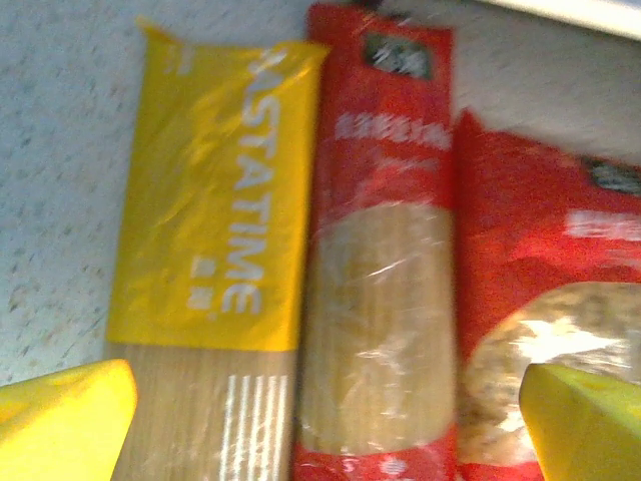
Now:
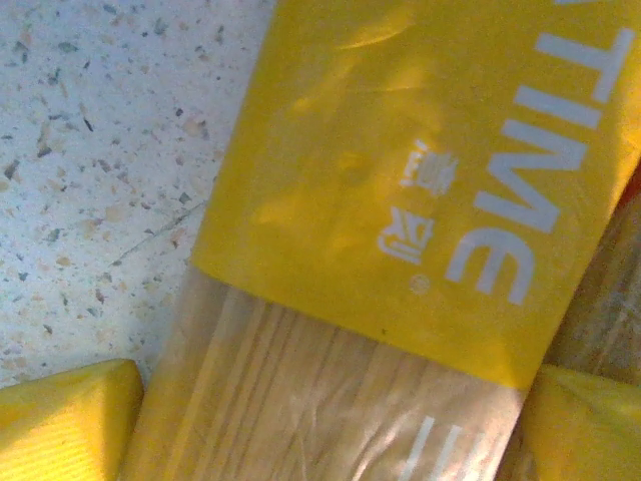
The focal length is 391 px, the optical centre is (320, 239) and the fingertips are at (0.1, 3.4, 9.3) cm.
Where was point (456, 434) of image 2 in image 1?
[247, 380]
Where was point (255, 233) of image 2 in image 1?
[131, 316]
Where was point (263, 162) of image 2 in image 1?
[129, 283]
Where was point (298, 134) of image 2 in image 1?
[141, 267]
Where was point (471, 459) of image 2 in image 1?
[259, 390]
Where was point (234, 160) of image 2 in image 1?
[117, 285]
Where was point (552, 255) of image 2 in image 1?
[266, 288]
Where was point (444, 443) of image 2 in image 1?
[243, 386]
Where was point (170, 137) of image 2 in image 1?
[83, 282]
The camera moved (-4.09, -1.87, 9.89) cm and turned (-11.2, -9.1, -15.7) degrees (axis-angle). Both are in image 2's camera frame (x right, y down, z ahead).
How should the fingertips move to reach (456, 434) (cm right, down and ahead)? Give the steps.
In image 1: (247, 380)
Lens distortion: small
Corrected for the turn = (247, 380) rotated by (11.2, 9.1, 15.7) degrees = (288, 282)
Parallax in x = 288 - 456 = -168 px
Pixels from centre = 288 - 320 = -32 px
Depth = (focal length * move right - pixels from centre * move ahead) / parallax = (391 * (-4.09) - (-32) * 9.89) / (-168) = (-1599.19 - (-316.48)) / (-168) = -1282.71 / (-168) = 7.6 cm
Right of the camera = (x - centre x) * depth / focal length = (456 - 320) * 7.6 / 391 = 2.6 cm
Down from the camera = (y - centre y) * depth / focal length = (434 - 239) * 7.6 / 391 = 3.8 cm
Offset = (right, down, depth) - fingertips = (2.6, 3.8, 7.6) - (0.1, 3.4, 9.3) = (2.5, 0.4, -1.7) cm
Would closing now pinch that exact spot? maybe
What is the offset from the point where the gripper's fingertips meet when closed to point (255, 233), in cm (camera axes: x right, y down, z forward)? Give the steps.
In image 1: (131, 316)
Lens distortion: too large to triangulate
Depth ~ 7.5 cm
Right of the camera = (x - centre x) * depth / focal length = (255 - 320) * 7.5 / 391 = -1.2 cm
Down from the camera = (y - centre y) * depth / focal length = (233 - 239) * 7.5 / 391 = -0.1 cm
Offset = (right, down, depth) - fingertips = (-1.2, -0.1, 7.5) - (0.1, 3.4, 9.3) = (-1.3, -3.5, -1.8) cm
Would closing now pinch that exact spot? no
